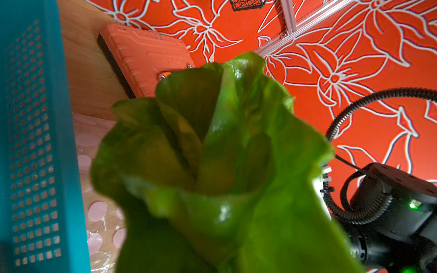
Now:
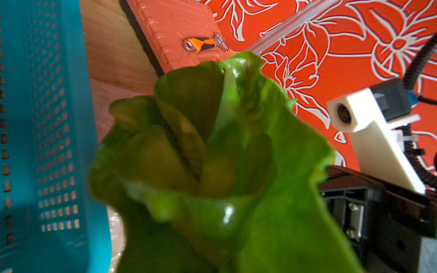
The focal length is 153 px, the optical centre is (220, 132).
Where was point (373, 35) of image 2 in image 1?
[317, 70]
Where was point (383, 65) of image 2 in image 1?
[325, 94]
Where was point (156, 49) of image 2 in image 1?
[132, 83]
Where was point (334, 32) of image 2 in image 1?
[289, 65]
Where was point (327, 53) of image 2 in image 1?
[285, 82]
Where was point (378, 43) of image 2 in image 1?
[321, 76]
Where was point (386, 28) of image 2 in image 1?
[325, 66]
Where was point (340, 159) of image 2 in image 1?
hidden
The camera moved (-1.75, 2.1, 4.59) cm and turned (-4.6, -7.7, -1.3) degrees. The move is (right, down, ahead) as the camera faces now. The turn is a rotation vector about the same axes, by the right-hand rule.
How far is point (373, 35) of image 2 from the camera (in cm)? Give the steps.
In image 1: (317, 70)
Lens distortion: small, but non-square pixels can throw off triangulation
Depth by eye ~ 46.4 cm
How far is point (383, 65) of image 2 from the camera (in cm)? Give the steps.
In image 1: (325, 94)
Lens distortion: small, but non-square pixels can throw off triangulation
Depth by eye ~ 44.9 cm
